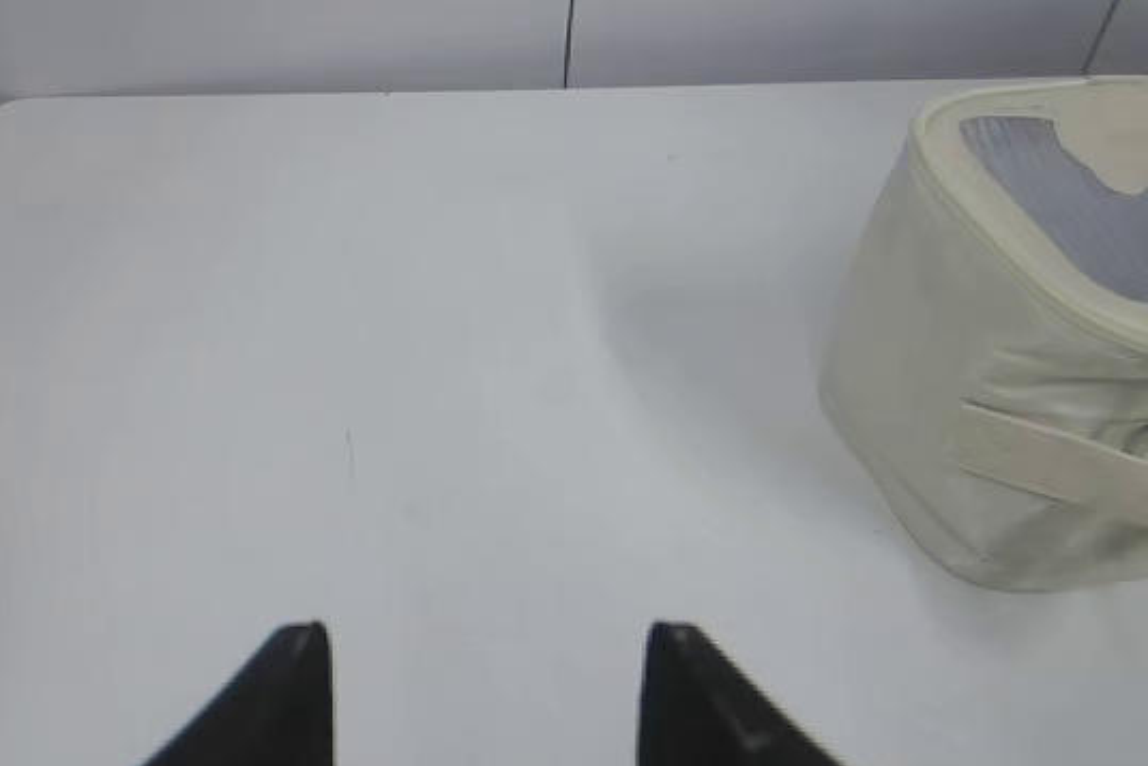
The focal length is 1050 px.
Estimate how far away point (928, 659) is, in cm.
40.5
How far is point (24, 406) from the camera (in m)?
0.496
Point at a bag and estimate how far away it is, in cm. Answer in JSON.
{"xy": [983, 385], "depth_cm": 37.3}
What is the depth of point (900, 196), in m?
0.405
